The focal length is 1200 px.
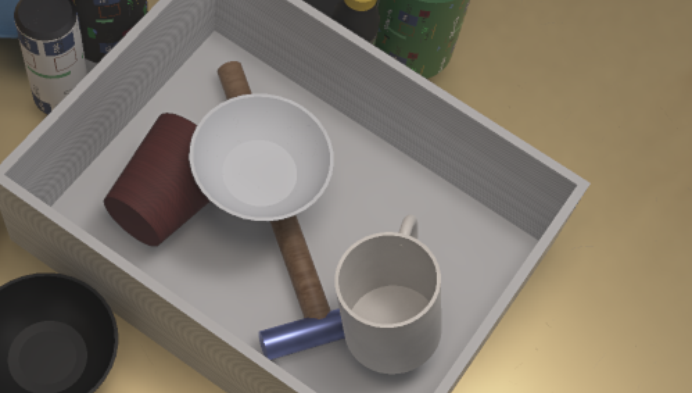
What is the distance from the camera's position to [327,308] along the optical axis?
1.052m

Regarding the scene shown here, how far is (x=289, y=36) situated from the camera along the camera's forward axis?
1125mm

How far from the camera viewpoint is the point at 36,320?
1.038 m

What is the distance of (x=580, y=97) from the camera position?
3.979 ft

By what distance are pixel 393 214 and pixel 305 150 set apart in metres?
0.122

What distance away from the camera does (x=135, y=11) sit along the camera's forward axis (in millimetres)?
1077

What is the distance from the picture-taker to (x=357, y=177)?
1.141 meters

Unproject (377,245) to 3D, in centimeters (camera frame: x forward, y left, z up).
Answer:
(98.5, -2.6, -4.0)

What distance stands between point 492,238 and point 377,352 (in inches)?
8.09

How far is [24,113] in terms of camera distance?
1.137 meters

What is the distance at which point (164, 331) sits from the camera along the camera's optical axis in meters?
1.005

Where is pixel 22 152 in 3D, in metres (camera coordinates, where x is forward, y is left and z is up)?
(0.984, 0.264, 0.036)
